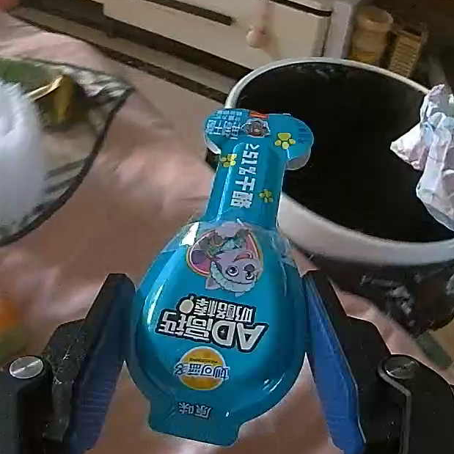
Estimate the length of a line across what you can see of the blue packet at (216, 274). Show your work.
True size ~ 3.9 cm
Endpoints: (152, 265), (302, 286)
Size in pixels = sqrt((302 - 152)**2 + (286 - 265)**2) = 151 px
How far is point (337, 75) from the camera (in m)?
0.370
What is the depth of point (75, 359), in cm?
8.2
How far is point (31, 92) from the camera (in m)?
0.294
